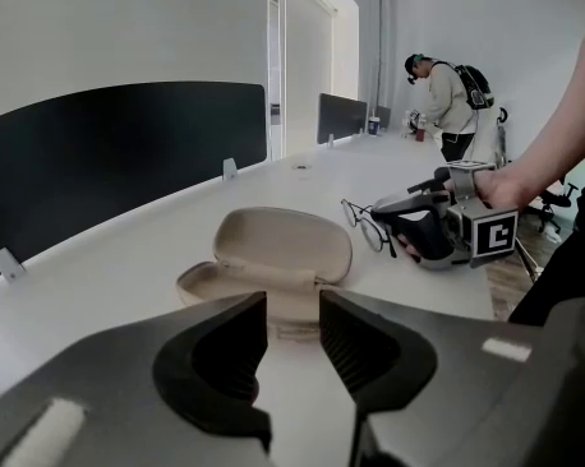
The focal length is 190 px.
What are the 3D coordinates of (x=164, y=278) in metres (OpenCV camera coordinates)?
(-0.167, 0.064, 0.228)

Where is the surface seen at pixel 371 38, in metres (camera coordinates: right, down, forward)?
(0.810, -1.941, 1.258)

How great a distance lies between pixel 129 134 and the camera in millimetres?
267

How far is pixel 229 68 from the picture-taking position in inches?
21.08

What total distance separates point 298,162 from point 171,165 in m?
0.420

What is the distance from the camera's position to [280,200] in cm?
41.4

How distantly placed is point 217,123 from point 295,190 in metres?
0.263

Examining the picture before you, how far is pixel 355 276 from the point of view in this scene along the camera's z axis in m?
0.243

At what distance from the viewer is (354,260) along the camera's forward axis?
0.265m

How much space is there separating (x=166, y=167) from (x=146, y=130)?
0.091 m

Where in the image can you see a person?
(448, 109)

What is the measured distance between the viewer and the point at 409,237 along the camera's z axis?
24.1cm

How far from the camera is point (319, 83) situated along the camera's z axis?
109.6 centimetres

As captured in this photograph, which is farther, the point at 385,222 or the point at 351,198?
the point at 351,198

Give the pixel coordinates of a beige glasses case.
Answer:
[272,258]

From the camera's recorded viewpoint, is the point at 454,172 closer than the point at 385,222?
Yes

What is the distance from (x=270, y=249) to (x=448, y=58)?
11.058 ft

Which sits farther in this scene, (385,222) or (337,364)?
(385,222)

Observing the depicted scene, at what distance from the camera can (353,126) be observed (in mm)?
1114
